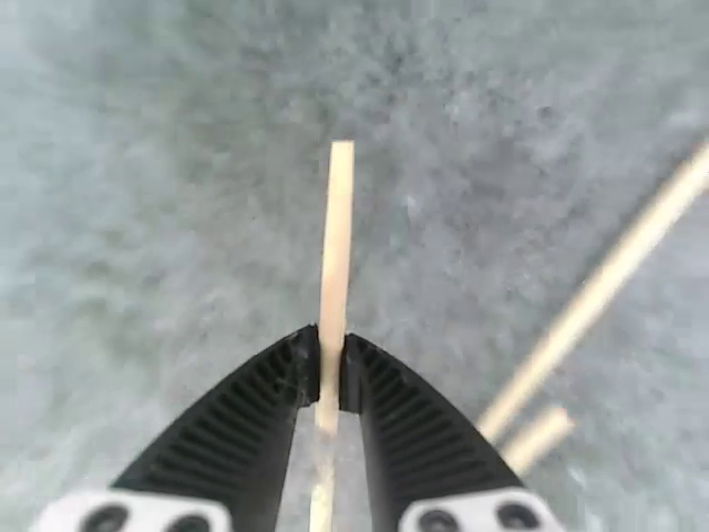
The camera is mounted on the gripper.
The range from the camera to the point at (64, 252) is 6.4 inches.
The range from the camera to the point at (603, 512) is 6.7 inches.
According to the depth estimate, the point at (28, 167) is 6.1 inches from the camera.
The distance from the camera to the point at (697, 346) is 5.7 inches.
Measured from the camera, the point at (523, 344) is 5.9 inches away.
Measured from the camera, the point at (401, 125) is 5.2 inches away.
